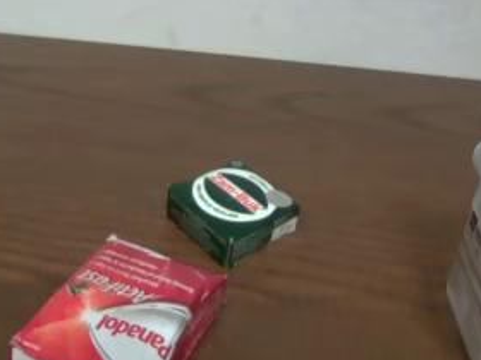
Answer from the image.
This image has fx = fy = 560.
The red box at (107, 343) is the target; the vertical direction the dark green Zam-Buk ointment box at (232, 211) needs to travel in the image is down.
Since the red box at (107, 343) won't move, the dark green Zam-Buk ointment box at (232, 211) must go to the left in the image to meet it.
